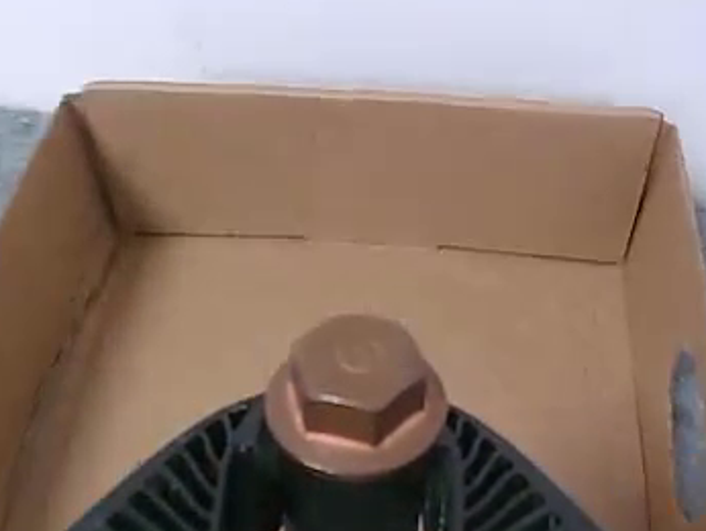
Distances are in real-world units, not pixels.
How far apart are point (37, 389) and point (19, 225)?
0.051 metres

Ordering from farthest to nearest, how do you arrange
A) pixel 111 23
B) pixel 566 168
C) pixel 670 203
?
1. pixel 111 23
2. pixel 566 168
3. pixel 670 203

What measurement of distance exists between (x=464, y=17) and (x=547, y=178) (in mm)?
68

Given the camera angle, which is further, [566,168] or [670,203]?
[566,168]

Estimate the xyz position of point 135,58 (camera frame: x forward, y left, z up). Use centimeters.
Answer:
(37.1, 8.6, 8.2)

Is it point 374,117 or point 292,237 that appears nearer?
point 374,117

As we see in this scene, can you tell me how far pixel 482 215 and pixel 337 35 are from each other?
8.8 cm

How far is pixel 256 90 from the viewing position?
0.287m

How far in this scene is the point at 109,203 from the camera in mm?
326

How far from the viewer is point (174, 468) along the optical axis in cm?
11.2

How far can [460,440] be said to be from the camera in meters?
0.119

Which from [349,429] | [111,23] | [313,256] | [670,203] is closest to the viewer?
[349,429]

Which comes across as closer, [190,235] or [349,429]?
[349,429]

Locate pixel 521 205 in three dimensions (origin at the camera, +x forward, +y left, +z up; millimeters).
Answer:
(308, -57, 20)

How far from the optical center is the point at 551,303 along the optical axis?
0.315 m

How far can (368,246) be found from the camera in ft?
1.088

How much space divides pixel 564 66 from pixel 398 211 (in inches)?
3.18

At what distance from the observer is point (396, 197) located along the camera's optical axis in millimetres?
311

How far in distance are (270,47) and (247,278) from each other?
0.091m

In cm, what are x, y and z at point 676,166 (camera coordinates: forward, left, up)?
(26.7, -9.5, 2.9)

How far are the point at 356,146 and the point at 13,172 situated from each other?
0.502 ft

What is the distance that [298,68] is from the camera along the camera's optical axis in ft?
1.168

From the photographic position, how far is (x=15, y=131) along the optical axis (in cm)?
38.7
